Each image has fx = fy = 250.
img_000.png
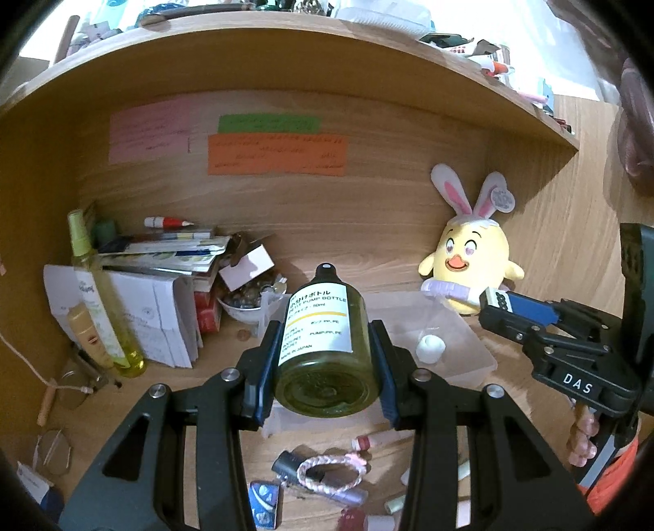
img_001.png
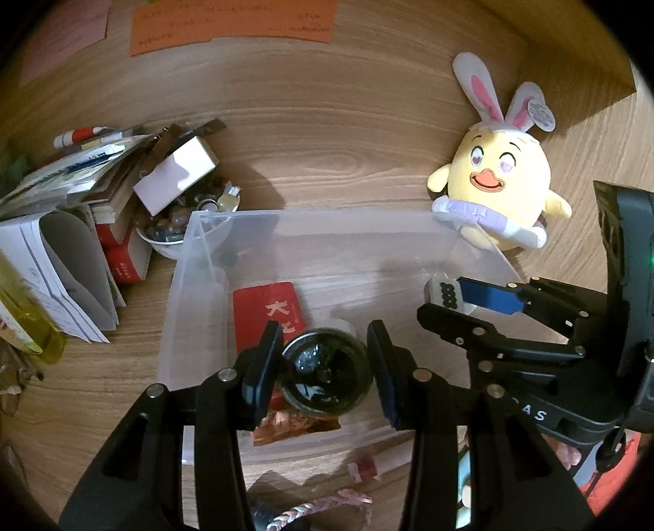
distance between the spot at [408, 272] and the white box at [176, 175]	0.244 metres
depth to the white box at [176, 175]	0.170 metres
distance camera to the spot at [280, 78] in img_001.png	0.201 metres
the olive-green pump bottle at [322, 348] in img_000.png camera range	0.083 metres
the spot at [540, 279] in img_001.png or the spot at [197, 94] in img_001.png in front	The spot at [540, 279] in img_001.png
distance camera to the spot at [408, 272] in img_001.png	0.260 metres
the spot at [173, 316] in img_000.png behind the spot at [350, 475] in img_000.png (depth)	0.054 metres
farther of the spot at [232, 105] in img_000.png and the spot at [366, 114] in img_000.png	The spot at [366, 114] in img_000.png
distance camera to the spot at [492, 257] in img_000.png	0.349 metres
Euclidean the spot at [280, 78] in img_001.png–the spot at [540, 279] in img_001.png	0.299 metres
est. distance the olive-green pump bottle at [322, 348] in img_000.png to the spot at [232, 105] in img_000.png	0.351 metres
